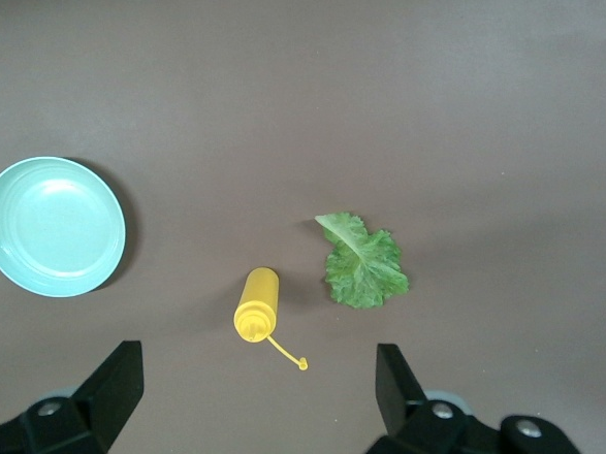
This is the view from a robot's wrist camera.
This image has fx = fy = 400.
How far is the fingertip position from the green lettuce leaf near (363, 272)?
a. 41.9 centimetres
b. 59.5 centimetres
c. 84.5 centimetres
a
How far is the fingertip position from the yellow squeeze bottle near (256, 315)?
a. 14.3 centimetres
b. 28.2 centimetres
b
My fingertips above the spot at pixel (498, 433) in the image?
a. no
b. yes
b
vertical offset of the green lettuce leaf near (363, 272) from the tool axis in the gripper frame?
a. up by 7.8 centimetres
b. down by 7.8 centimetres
b
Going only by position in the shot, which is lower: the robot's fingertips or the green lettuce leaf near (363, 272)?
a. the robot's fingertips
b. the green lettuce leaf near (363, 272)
a
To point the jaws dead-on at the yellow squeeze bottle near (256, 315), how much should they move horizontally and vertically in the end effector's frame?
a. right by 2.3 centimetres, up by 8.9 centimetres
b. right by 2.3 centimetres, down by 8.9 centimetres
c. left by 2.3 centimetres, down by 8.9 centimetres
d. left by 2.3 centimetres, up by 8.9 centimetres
c
